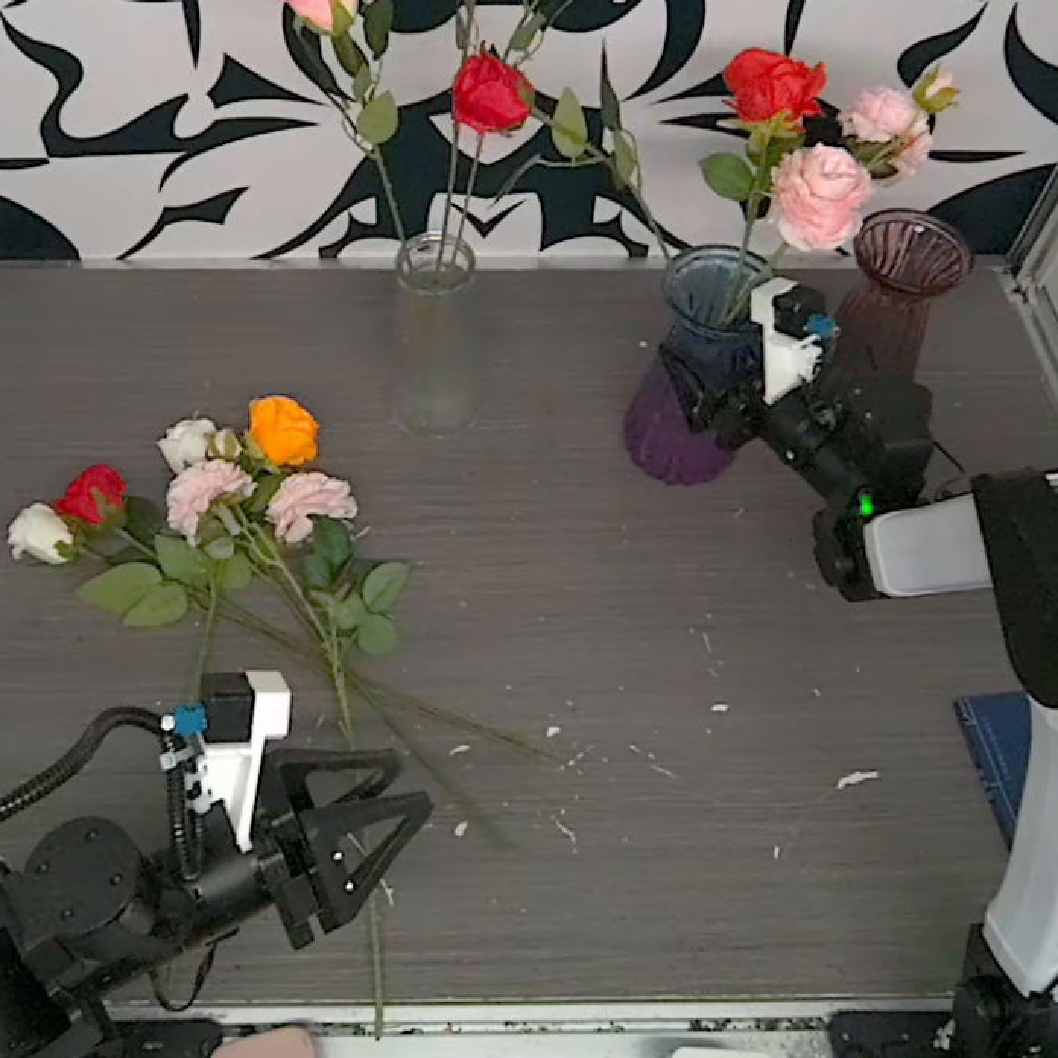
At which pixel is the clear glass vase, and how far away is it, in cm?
(433, 333), 103.9 cm
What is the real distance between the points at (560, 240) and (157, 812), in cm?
82.6
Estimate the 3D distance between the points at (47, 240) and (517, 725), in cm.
74.4
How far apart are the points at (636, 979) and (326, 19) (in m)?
0.703
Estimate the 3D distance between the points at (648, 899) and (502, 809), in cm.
12.2
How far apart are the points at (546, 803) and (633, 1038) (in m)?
0.165
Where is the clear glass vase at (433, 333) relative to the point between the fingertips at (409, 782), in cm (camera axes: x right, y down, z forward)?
1.4, -28.7, 34.0
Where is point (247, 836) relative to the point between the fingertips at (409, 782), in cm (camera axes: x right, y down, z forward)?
-8.8, 0.8, -6.4
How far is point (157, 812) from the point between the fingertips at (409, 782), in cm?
15.7
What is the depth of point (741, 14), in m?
1.069
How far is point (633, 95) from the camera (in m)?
1.138
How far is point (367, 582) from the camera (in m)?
0.962
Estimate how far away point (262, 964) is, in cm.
80.4
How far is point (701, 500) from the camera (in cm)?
105.5
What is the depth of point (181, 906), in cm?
63.0
